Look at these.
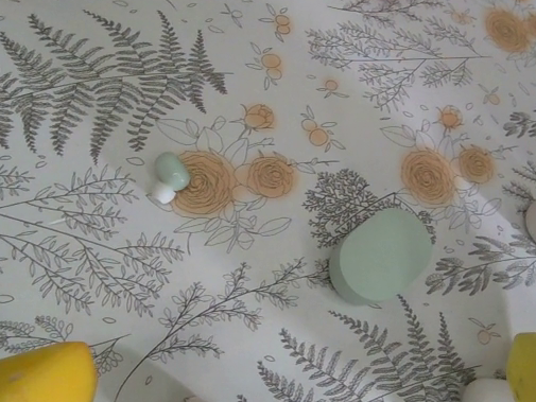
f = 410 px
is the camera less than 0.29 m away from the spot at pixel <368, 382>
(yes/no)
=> Yes
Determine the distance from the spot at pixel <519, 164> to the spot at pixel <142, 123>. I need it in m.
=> 0.258 m
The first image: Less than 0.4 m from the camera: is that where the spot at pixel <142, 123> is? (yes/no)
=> Yes
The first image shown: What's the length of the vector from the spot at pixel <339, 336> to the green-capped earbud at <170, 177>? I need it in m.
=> Approximately 0.123 m.
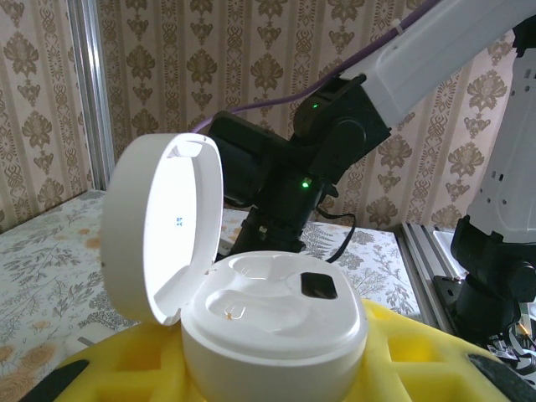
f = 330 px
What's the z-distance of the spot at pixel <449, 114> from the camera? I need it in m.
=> About 0.633 m from the camera.
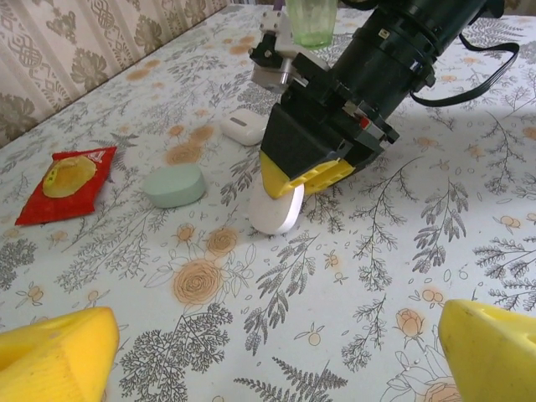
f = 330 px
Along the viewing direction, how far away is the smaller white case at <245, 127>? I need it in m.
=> It's roughly 0.368 m from the lens.
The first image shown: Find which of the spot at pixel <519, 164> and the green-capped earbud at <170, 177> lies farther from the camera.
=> the spot at pixel <519, 164>
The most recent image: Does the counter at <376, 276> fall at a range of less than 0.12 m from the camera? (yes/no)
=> No
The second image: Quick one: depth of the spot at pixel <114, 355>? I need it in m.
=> I'd estimate 0.063 m.
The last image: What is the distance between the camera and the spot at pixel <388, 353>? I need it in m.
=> Depth: 0.210 m.
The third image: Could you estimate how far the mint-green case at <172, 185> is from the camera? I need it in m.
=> Maybe 0.314 m.
